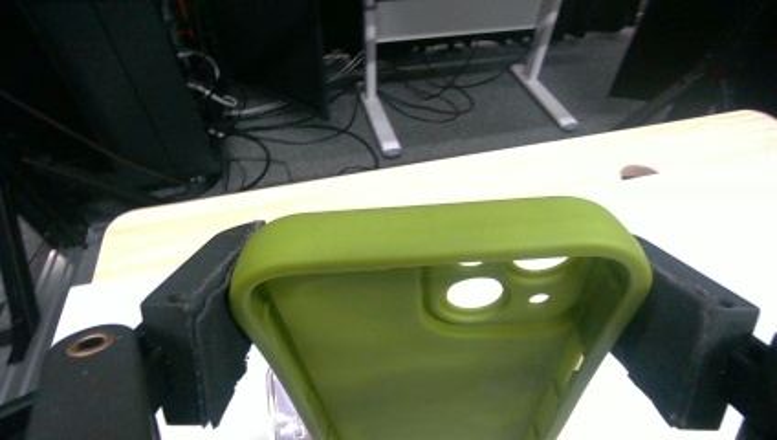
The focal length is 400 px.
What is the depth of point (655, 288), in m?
0.07
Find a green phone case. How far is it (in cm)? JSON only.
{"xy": [431, 235], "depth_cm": 6.8}
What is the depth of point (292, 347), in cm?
8.8
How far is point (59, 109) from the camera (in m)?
0.99
